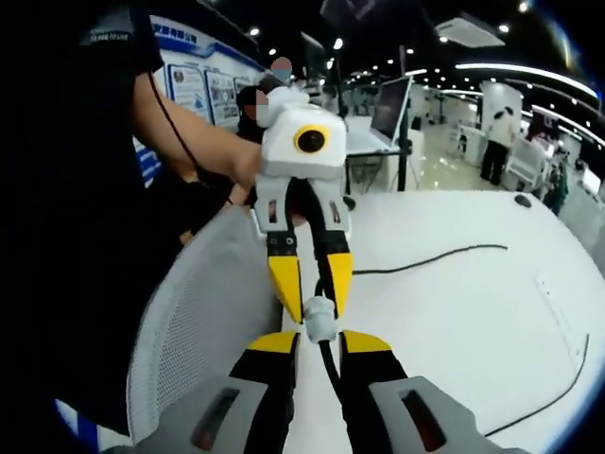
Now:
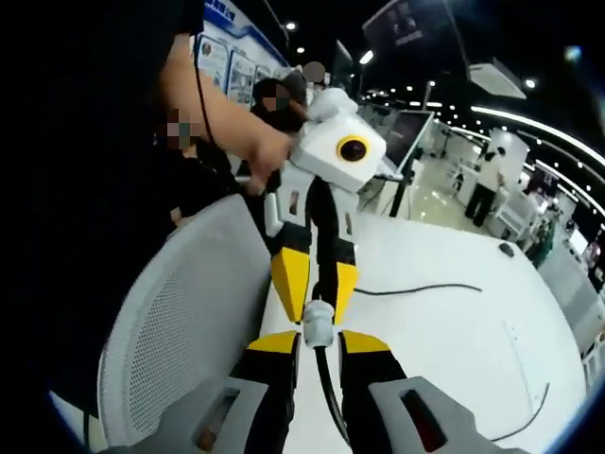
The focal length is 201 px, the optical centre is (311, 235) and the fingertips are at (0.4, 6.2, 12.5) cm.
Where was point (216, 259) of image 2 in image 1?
[227, 269]
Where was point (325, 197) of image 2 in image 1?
[307, 193]
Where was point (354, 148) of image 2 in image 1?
[311, 139]
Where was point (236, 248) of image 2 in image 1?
[246, 253]
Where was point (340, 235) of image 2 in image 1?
[327, 226]
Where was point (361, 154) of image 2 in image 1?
[321, 142]
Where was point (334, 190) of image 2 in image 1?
[313, 184]
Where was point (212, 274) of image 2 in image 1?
[226, 283]
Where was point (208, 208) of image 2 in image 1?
[208, 225]
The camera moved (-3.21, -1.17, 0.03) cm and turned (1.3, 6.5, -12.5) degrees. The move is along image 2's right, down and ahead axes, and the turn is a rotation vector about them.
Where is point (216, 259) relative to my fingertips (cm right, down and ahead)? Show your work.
Same point in image 1: (227, 269)
Lens distortion: too large to triangulate
Estimated depth ≈ 28.2 cm
Right of the camera ≈ -14.7 cm
Down from the camera ≈ 3.7 cm
From the fingertips = (right, down, depth) - fingertips = (-14.7, 3.7, 28.2) - (0.4, 6.2, 12.5) = (-15.1, -2.5, 15.7) cm
Would the fingertips close on that exact spot? no
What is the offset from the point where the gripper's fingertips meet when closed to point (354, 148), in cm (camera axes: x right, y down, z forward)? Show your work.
Same point in image 1: (311, 139)
Lens distortion: small
With the camera's turn undone = (311, 139) rotated by (-1.3, -6.5, 12.5) degrees = (309, 144)
Shift in x = 309 - 354 = -45 px
Pixels from centre = 309 - 311 = -2 px
Depth = (focal length · move right - pixels from centre · move ahead) / shift = (201 · (-3.21) - (-2) · 0.03) / (-45) = (-645.21 - (-0.06)) / (-45) = -645.15 / (-45) = 14.3 cm
Right of the camera ≈ 3.3 cm
Down from the camera ≈ -6.7 cm
From the fingertips = (right, down, depth) - fingertips = (3.3, -6.7, 14.3) - (0.4, 6.2, 12.5) = (2.9, -12.9, 1.8) cm
Would the fingertips close on that exact spot? no
